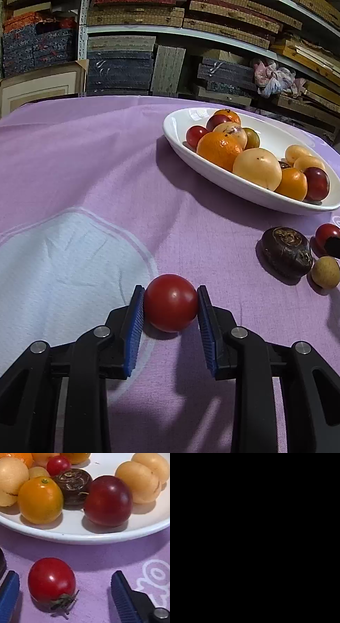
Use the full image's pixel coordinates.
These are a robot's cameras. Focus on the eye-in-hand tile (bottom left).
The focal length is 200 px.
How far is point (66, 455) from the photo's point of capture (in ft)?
0.69

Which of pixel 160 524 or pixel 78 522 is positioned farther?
pixel 78 522

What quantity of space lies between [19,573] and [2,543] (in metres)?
0.04

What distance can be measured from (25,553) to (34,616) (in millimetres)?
56

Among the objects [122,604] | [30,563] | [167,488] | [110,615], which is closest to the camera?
[122,604]

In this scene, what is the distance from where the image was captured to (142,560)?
0.510ft

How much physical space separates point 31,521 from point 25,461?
79 millimetres

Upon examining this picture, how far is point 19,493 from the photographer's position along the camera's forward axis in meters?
0.15

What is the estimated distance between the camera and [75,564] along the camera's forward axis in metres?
0.15

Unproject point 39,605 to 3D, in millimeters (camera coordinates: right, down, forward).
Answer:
(-31, 48, 131)

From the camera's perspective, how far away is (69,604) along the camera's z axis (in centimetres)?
12.1

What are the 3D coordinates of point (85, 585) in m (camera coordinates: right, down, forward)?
(0.000, 0.035, 0.142)

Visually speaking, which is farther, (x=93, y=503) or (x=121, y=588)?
(x=93, y=503)

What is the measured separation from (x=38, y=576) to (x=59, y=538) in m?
0.03

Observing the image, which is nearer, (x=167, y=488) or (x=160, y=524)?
(x=160, y=524)

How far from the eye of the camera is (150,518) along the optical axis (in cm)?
16.6

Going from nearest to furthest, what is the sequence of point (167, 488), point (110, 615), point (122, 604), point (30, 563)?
point (122, 604)
point (110, 615)
point (30, 563)
point (167, 488)

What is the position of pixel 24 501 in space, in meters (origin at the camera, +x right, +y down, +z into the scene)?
(-0.047, -0.029, 0.145)

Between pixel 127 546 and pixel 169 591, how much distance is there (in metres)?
0.05

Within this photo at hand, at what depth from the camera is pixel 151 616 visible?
7.6 centimetres

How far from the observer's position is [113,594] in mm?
120

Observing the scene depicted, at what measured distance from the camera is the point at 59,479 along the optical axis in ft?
0.57
